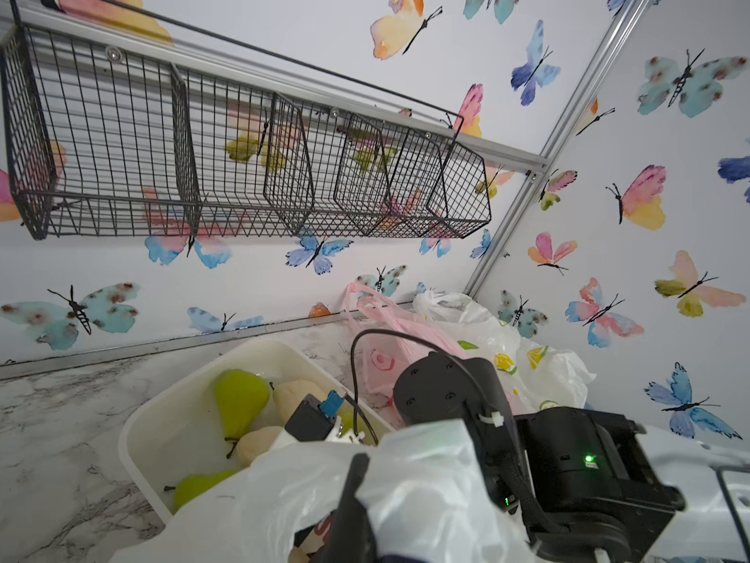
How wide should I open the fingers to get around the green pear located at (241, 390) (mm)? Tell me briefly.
Around 68 mm, I'd say.
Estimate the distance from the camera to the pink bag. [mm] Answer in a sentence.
I'd say 609 mm.
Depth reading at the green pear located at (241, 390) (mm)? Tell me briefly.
Maybe 435 mm.
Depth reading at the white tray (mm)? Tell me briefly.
418 mm or so.
